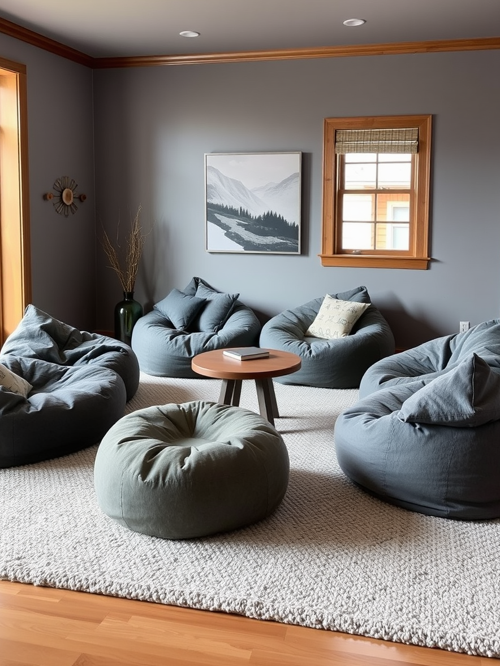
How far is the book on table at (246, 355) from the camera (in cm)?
413.3
